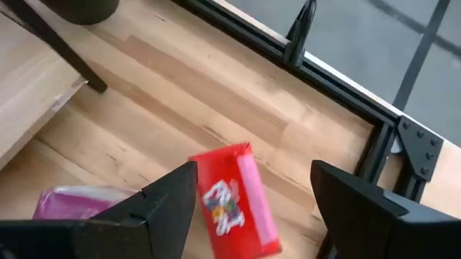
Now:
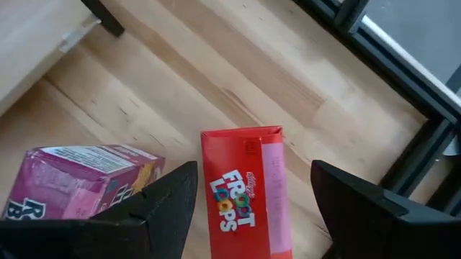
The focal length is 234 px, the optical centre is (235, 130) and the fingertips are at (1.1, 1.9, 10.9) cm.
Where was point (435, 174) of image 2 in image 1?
[389, 169]
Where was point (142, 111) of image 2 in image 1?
[130, 154]
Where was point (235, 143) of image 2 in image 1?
[216, 160]
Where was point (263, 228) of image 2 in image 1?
[252, 225]
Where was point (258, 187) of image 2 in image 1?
[241, 191]
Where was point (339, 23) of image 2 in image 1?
[287, 60]
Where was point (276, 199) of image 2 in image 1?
[257, 198]
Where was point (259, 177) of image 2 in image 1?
[240, 183]
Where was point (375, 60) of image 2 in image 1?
[322, 85]
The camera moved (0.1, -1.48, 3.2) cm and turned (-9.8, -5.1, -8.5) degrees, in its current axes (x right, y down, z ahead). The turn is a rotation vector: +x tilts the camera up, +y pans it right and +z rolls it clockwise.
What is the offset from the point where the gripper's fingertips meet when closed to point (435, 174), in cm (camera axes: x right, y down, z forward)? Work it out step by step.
Same point in image 1: (389, 169)
Lens distortion: small
Corrected for the turn = (389, 169) rotated by (9.8, 5.1, 8.5) degrees = (412, 155)
Disparity in x = 412 − 435 = -23 px
Pixels from centre = 412 − 235 = 177 px
Depth = (focal length × move right − pixels from centre × move ahead) / disparity = (234 × 0.1 − 177 × 3.2) / (-23) = (23.4 − 566.4) / (-23) = -543 / (-23) = 23.6 cm
Right of the camera ≈ 20.4 cm
Down from the camera ≈ 4.5 cm
Offset = (right, down, depth) − fingertips = (20.4, 4.5, 23.6) − (1.1, 1.9, 10.9) = (19.3, 2.6, 12.7) cm
If I closed now, would that point be between the fingertips? no
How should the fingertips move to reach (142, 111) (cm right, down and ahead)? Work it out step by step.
Same point in image 1: (130, 154)
Lens distortion: small
Corrected for the turn = (130, 154) rotated by (9.8, 5.1, 8.5) degrees = (154, 100)
Disparity in x = 154 − 142 = 12 px
Pixels from centre = 154 − 235 = -81 px
Depth = (focal length × move right − pixels from centre × move ahead) / disparity = (234 × 0.1 − (-81) × 3.2) / 12 = (23.4 − (-259.2)) / 12 = 282.6 / 12 = 23.6 cm
Right of the camera = (x − centre x) × depth / focal length = (142 − 235) × 23.6 / 234 = -9.4 cm
Down from the camera = (y − centre y) × depth / focal length = (111 − 130) × 23.6 / 234 = -1.9 cm
Offset = (right, down, depth) − fingertips = (-9.4, -1.9, 23.6) − (1.1, 1.9, 10.9) = (-10.5, -3.8, 12.7) cm
If I closed now, would that point be between the fingertips? no
